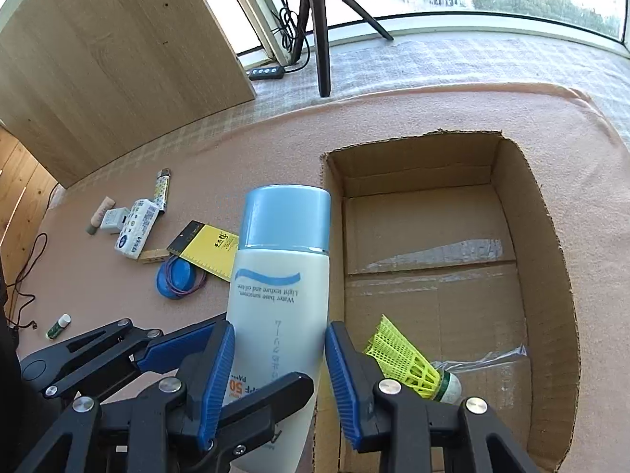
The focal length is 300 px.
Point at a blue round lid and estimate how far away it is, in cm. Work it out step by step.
Pixel: (175, 283)
Edges: (168, 298), (189, 262)
Size in the image = √((189 - 168)² + (298 - 262)²) = 42 px
Actual size ≈ 4.6 cm
Distance = focal length · actual size / size in the image = 300 · 4.6 / 42 = 32.9 cm
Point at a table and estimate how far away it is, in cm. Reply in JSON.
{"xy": [228, 150], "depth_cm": 38.6}
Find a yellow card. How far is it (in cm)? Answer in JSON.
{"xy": [211, 251], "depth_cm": 31.2}
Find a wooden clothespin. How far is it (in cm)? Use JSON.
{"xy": [154, 255], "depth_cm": 34.2}
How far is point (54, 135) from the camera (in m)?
0.473
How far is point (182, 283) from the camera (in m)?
0.303
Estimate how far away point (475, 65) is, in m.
0.295
